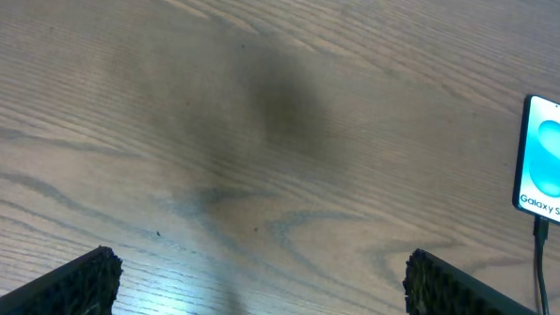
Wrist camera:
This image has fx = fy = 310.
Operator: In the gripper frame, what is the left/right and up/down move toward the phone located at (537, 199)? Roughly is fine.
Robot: right 325 mm and down 131 mm
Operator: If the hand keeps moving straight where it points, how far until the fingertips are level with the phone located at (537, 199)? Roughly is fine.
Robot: 232 mm
